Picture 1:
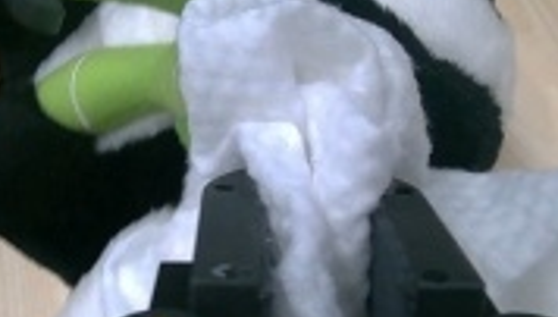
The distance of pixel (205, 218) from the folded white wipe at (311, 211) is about 1.4 centimetres.
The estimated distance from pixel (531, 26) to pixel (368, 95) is 21.4 centimetres.
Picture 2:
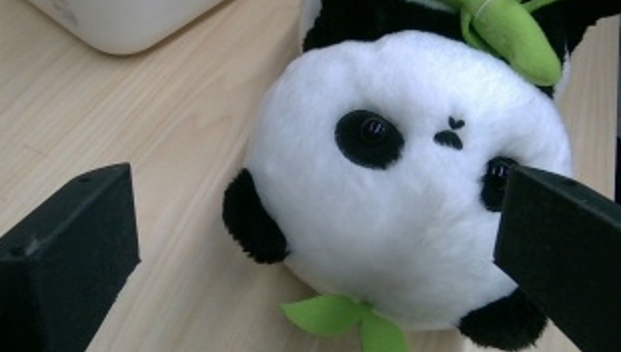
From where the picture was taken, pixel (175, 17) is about 29.5 centimetres away.
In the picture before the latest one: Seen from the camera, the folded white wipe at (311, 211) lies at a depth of 9.1 centimetres.
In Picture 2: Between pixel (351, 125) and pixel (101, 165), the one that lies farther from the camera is pixel (101, 165).
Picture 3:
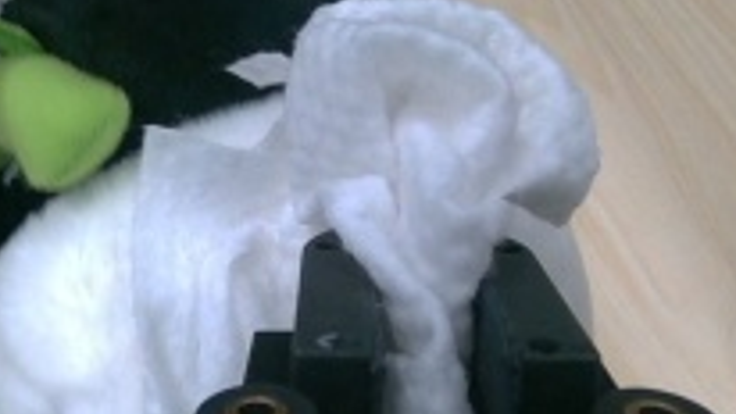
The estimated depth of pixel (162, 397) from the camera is 10.2 centimetres.
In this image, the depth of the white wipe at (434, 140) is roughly 9.6 centimetres.
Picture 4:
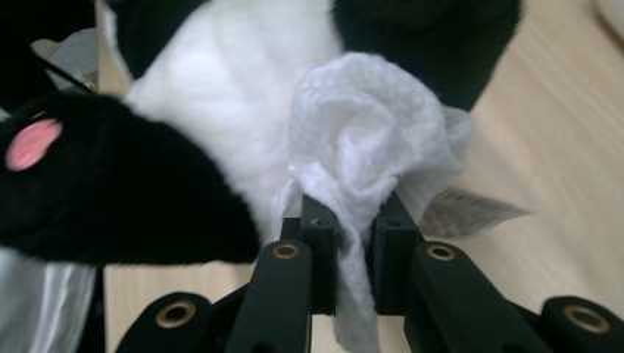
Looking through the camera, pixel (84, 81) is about 102.6 centimetres away.
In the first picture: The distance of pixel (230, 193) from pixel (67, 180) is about 7.7 centimetres.
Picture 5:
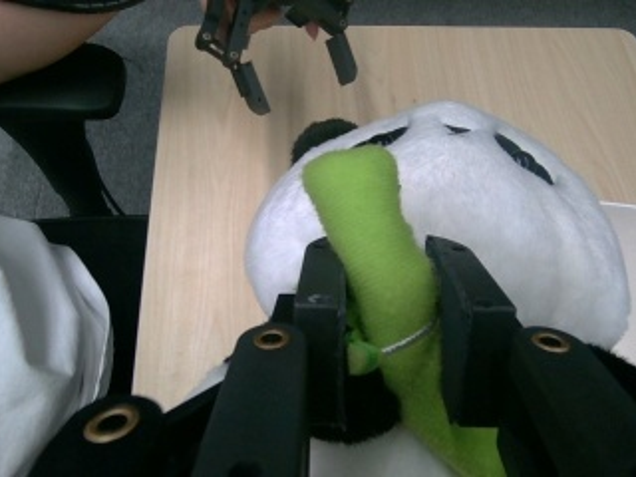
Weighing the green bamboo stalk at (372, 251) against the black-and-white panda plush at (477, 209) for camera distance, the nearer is the green bamboo stalk.
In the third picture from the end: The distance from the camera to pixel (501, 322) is 8.3 centimetres.
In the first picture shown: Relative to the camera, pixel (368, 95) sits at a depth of 9.7 centimetres.
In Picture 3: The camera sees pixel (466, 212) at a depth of 9.4 centimetres.
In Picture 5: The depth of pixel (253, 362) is 6.6 centimetres.
